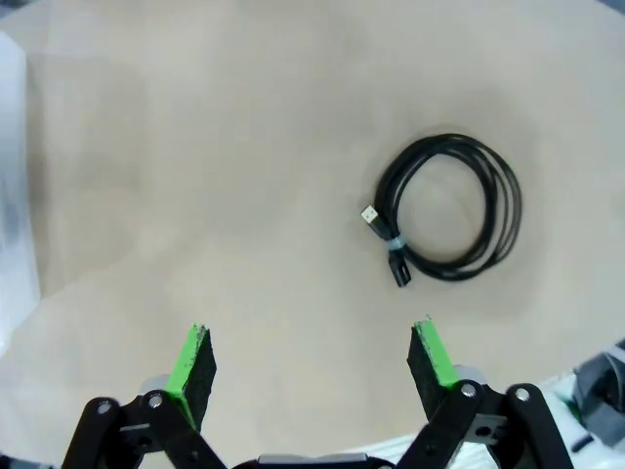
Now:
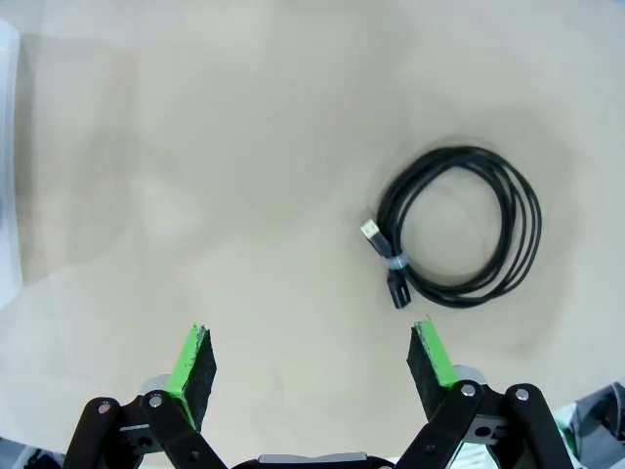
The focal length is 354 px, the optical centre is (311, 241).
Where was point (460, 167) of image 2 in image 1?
[443, 154]
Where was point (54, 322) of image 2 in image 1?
[74, 333]
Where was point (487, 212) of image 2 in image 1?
[472, 192]
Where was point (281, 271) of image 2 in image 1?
[292, 260]
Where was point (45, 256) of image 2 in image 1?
[63, 268]
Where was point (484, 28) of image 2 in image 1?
[454, 28]
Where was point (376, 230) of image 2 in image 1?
[375, 214]
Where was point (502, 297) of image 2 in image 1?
[495, 267]
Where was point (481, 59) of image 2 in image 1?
[453, 56]
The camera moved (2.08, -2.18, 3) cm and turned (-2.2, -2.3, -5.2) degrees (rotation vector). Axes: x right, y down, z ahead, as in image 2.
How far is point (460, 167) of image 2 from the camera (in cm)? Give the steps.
In image 1: (443, 154)
Lens distortion: too large to triangulate
Depth by eye ≈ 30.6 cm
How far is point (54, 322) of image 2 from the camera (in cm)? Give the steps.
In image 1: (74, 333)
Lens distortion: too large to triangulate
Depth by eye ≈ 30.1 cm
